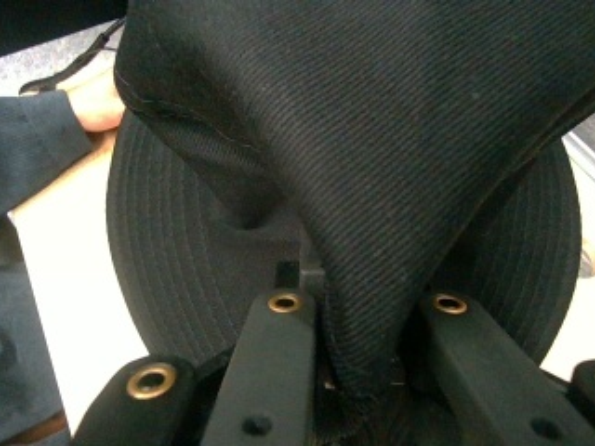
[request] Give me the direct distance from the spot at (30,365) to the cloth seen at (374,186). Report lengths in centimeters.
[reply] 48.0 centimeters
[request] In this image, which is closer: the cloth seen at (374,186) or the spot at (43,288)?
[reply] The cloth seen at (374,186)
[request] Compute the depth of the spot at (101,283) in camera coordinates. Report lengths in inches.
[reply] 17.0 inches
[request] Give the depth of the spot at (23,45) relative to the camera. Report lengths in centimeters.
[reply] 119.4 centimeters
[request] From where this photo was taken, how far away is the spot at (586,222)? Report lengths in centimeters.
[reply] 44.5 centimeters
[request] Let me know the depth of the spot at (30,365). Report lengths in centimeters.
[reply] 41.7 centimeters
